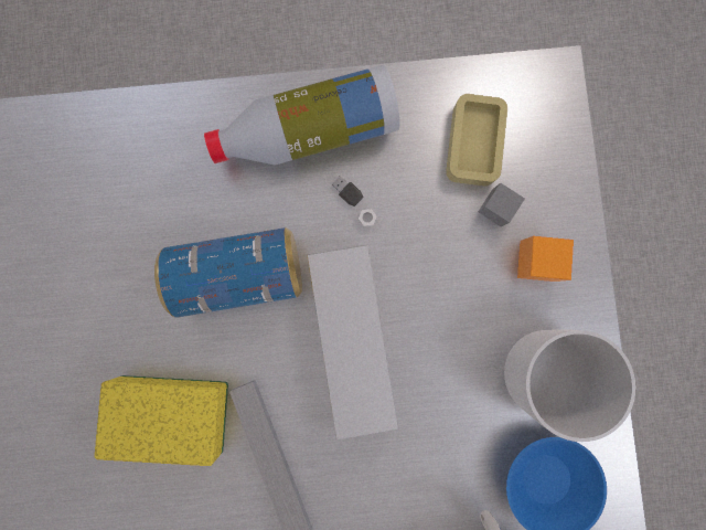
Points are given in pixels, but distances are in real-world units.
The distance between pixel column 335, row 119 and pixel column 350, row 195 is 79 millimeters.
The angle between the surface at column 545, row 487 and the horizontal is 0 degrees.
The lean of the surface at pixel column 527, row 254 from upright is 2 degrees.
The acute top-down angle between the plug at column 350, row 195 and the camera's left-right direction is 43 degrees.
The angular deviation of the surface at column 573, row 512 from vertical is 44 degrees.
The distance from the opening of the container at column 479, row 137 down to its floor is 12 millimeters.
